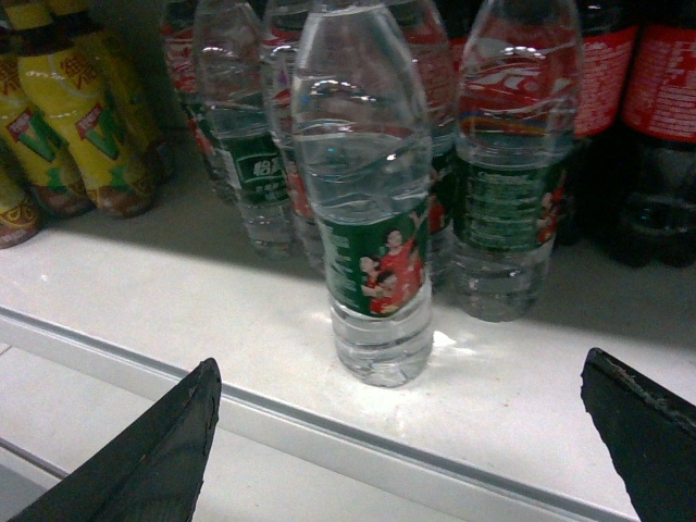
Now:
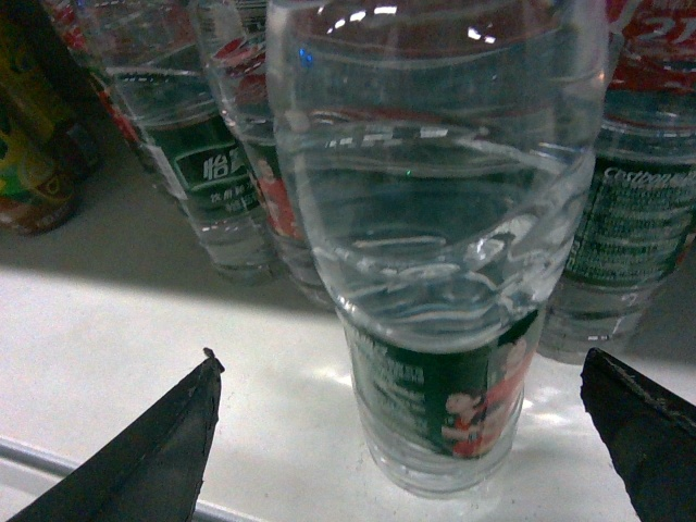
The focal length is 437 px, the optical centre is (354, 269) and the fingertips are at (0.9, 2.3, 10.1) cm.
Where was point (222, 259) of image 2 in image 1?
[258, 235]
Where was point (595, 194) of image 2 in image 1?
[476, 187]
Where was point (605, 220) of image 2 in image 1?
[485, 205]
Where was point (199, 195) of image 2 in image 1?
[249, 186]
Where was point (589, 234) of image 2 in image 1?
[479, 215]
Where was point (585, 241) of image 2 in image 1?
[477, 220]
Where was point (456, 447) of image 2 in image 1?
[371, 304]
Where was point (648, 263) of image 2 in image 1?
[516, 236]
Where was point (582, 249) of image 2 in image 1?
[476, 225]
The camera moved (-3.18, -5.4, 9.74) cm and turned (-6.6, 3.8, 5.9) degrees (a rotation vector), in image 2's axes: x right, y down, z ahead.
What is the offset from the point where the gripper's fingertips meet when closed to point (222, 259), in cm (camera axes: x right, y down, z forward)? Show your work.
Match in image 1: (258, 235)
Lens distortion: small
Without the rotation = (258, 235) rotated by (6.6, -3.8, -5.9) degrees = (220, 195)
Shift in y = 195 - 259 = -64 px
Pixels from centre = 195 - 269 = -74 px
Depth = (focal length * move down - pixels from centre * move ahead) / shift = (437 * (-5.4) - (-74) * 9.74) / (-64) = (-2359.8 - (-720.76)) / (-64) = -1639.04 / (-64) = 25.6 cm
Right of the camera = (x - centre x) * depth / focal length = (222 - 354) * 25.6 / 437 = -7.7 cm
Down from the camera = (y - centre y) * depth / focal length = (259 - 269) * 25.6 / 437 = -0.6 cm
From the fingertips = (right, down, depth) - fingertips = (-7.7, -0.6, 25.6) - (0.9, 2.3, 10.1) = (-8.6, -2.9, 15.5) cm
Would closing now pinch that exact spot? no
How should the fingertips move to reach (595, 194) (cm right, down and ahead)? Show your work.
Match in image 1: (476, 187)
Lens distortion: small
Without the rotation = (476, 187) rotated by (6.6, -3.8, -5.9) degrees = (437, 124)
Shift in x = 437 - 595 = -158 px
Pixels from centre = 437 - 354 = 83 px
Depth = (focal length * move right - pixels from centre * move ahead) / shift = (437 * (-3.18) - 83 * 9.74) / (-158) = (-1389.66 - 808.42) / (-158) = -2198.08 / (-158) = 13.9 cm
Right of the camera = (x - centre x) * depth / focal length = (595 - 354) * 13.9 / 437 = 7.7 cm
Down from the camera = (y - centre y) * depth / focal length = (194 - 269) * 13.9 / 437 = -2.4 cm
From the fingertips = (right, down, depth) - fingertips = (7.7, -2.4, 13.9) - (0.9, 2.3, 10.1) = (6.8, -4.7, 3.8) cm
Would closing now pinch that exact spot? no
